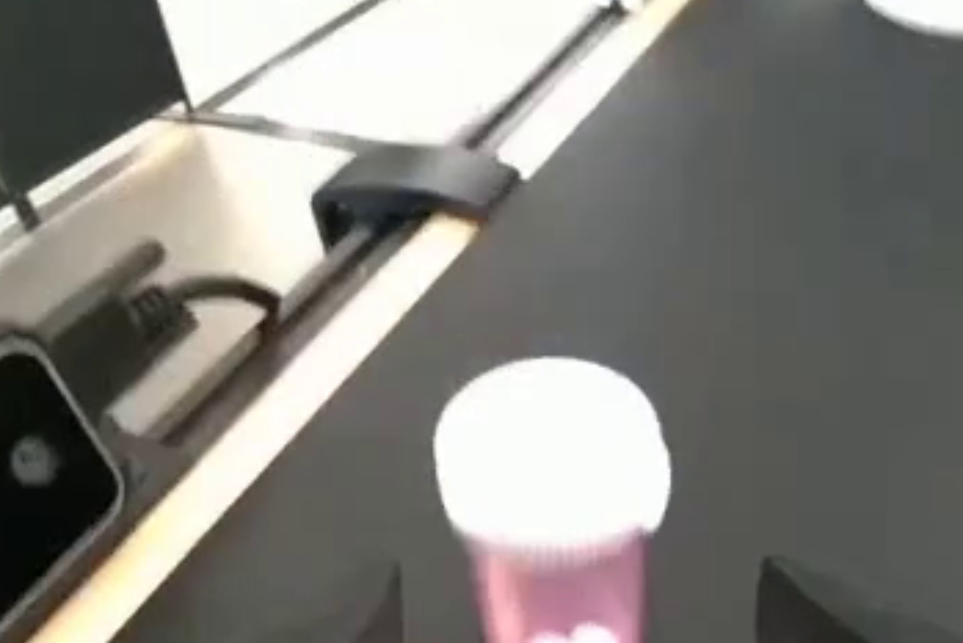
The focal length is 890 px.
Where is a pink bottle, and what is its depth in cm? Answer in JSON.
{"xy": [553, 558], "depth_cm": 10.2}
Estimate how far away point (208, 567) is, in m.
0.173
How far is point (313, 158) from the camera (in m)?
2.021
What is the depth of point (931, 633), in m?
0.081
